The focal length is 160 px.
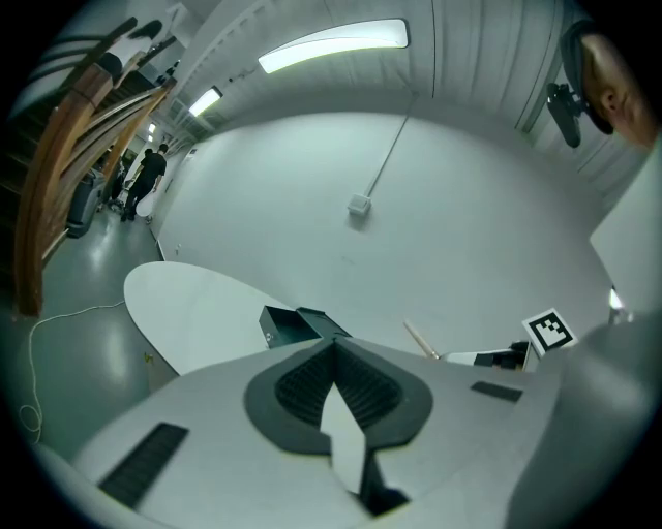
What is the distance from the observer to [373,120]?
848 millimetres

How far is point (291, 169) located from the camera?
37.72 inches

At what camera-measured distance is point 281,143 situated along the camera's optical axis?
109.1cm

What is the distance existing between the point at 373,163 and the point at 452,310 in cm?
82.4

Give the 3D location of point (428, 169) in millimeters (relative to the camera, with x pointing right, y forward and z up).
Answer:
(504, 664, 489)

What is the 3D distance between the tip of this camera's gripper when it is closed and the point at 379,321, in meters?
0.560

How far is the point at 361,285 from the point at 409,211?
0.408 meters

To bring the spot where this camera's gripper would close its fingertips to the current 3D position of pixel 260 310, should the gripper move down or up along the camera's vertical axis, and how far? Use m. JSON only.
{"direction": "down", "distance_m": 0.112}

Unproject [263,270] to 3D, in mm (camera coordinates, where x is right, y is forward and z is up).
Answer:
(-389, 844, -37)

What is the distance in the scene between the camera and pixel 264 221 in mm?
924

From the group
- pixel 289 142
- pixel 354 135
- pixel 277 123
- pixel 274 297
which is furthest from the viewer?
pixel 277 123

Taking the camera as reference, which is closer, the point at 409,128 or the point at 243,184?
the point at 409,128

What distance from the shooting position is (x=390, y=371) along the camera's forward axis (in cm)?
6.4

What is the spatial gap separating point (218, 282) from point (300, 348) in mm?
602

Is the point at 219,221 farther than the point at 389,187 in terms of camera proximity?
Yes

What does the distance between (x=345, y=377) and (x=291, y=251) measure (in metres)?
0.765

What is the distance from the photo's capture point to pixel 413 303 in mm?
579

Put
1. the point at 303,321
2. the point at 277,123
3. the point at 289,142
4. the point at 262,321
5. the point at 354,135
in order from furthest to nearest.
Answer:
the point at 277,123
the point at 289,142
the point at 354,135
the point at 303,321
the point at 262,321

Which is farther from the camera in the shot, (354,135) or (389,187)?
(354,135)

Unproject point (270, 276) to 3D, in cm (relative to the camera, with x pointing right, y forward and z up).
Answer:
(-33.4, 81.8, -6.9)

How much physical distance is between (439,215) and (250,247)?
1046 millimetres

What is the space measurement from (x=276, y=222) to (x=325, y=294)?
0.523 meters

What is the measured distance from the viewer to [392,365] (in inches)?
2.75

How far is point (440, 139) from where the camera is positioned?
26.45 inches

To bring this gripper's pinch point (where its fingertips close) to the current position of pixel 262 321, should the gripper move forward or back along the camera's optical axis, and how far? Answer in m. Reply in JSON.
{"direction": "forward", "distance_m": 0.309}

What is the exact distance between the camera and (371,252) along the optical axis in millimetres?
676

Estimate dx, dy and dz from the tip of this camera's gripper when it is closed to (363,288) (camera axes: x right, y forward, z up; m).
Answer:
(0.128, 0.545, -0.054)
